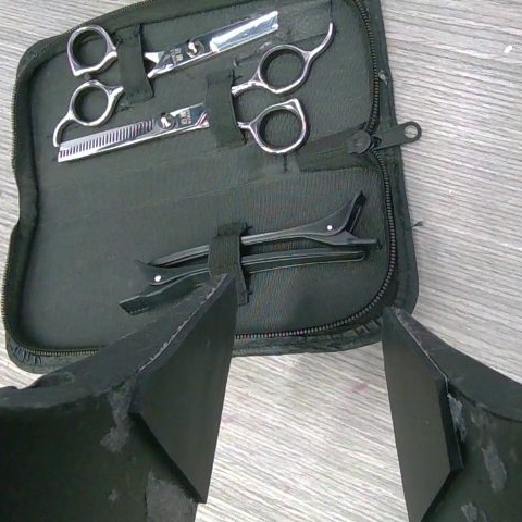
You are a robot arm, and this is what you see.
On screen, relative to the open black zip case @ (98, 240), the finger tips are lower.
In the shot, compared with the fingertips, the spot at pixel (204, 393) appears lower.
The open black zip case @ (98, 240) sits 159 millimetres from the gripper's fingertips.
